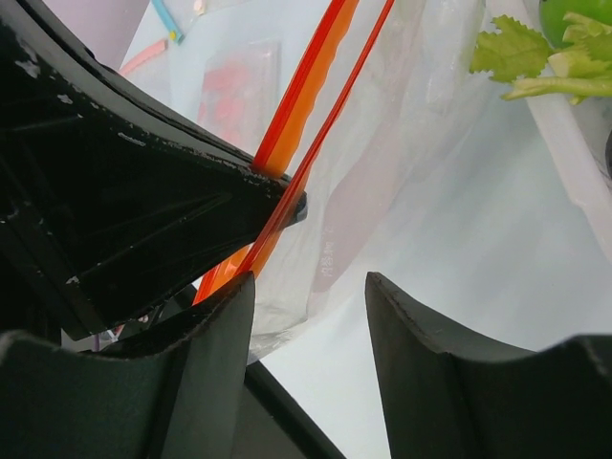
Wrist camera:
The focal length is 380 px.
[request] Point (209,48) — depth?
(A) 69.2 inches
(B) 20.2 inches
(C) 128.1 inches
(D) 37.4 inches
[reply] B
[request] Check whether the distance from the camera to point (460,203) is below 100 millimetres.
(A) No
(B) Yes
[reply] A
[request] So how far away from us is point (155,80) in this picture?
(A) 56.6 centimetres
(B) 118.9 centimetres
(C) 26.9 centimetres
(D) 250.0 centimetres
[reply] A
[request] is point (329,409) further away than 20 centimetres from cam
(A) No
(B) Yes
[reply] B
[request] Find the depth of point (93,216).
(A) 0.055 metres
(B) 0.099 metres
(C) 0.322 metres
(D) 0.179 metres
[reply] B
